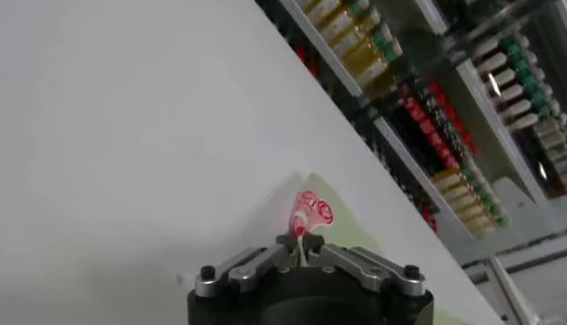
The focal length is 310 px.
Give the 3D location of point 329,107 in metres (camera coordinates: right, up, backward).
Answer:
(0.073, 0.087, -0.491)

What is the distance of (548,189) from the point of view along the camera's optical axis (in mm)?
1386

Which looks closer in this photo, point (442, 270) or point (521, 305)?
point (442, 270)

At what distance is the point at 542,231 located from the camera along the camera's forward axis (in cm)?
136.4

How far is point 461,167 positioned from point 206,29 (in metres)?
1.359

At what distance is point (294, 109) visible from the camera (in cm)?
37.4

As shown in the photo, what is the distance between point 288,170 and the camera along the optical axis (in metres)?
0.293

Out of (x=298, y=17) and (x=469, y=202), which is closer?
(x=298, y=17)

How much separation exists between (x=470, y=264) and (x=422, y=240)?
1180 millimetres

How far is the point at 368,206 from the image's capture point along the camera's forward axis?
0.411 meters

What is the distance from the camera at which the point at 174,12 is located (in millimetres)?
275

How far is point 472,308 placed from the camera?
0.574 m

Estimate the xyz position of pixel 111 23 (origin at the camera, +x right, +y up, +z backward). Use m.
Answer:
(-0.119, 0.096, -0.210)

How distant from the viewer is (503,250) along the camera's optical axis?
1.423 metres

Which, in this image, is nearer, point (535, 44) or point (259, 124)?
point (259, 124)

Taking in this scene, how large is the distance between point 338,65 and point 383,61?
0.569 ft

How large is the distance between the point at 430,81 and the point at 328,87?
0.470m

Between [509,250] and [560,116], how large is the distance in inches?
24.35

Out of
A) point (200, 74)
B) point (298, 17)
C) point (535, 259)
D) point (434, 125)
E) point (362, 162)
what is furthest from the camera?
point (535, 259)

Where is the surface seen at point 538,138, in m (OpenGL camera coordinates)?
(1.047, 0.099, -1.261)

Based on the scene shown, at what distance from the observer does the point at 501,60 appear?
1.126 metres

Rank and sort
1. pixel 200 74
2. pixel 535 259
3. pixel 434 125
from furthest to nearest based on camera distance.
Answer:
pixel 535 259
pixel 434 125
pixel 200 74

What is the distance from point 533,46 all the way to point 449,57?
596mm
